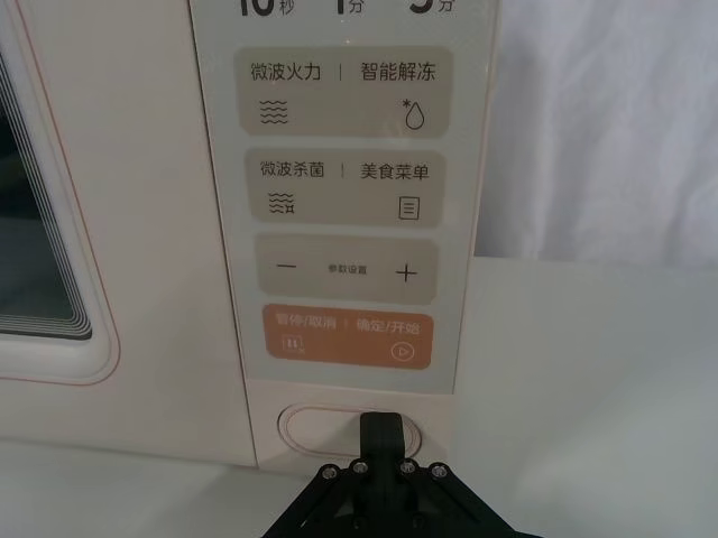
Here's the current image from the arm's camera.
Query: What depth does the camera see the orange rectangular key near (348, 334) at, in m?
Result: 0.154 m.
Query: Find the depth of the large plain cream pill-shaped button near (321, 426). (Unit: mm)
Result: 176 mm.
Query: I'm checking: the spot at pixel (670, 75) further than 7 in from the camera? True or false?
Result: True.
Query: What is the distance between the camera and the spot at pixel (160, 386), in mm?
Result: 179 mm.
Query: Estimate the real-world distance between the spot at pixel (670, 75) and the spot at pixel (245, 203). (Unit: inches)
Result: 18.4 in.
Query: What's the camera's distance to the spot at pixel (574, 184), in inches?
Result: 18.7 in.
